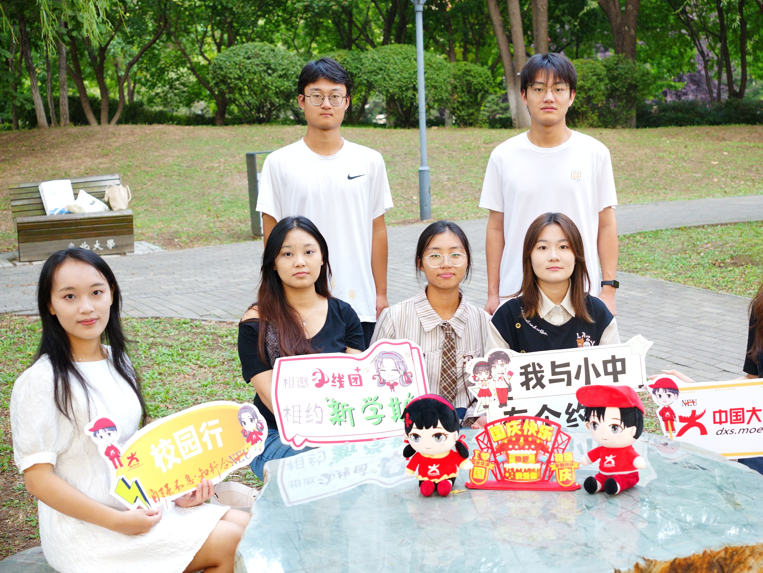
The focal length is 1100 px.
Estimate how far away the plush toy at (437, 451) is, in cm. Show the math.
Endpoints: (434, 394), (441, 495)
Physical size ≈ 25.2 cm
Size in pixels = √((441 - 434)² + (495 - 394)²) = 101 px
Depth = focal length × physical size / size in pixels = 1100 × 25.2 / 101 = 274.5 cm
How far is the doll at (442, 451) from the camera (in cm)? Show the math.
Endpoints: (419, 396), (446, 495)
Physical size ≈ 25.5 cm
Size in pixels = √((446 - 419)² + (495 - 396)²) = 103 px
Depth = focal length × physical size / size in pixels = 1100 × 25.5 / 103 = 272.3 cm
